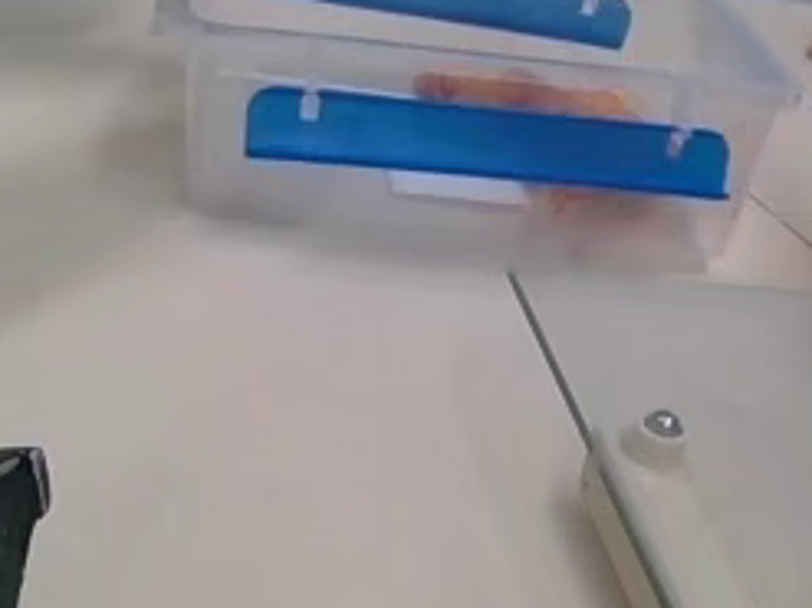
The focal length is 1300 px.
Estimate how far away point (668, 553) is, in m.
0.274
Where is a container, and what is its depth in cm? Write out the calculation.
Pixel: (399, 90)
Edge pixels: (188, 51), (758, 148)
Size in the image = sqrt((758 - 188)^2 + (148 - 51)^2) = 578 px
Physical size: about 18.2 cm
Distance = focal length * physical size / size in the image = 1300 * 18.2 / 578 = 40.9 cm
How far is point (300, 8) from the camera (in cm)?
49.1
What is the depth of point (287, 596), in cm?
27.1
